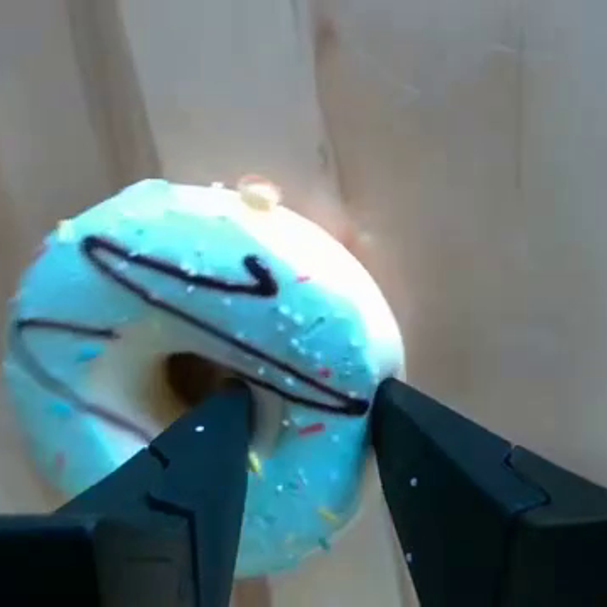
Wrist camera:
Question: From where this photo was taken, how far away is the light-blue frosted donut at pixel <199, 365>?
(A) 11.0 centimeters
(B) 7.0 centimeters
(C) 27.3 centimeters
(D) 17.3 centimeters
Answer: A

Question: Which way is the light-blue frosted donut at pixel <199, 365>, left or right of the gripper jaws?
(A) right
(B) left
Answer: B

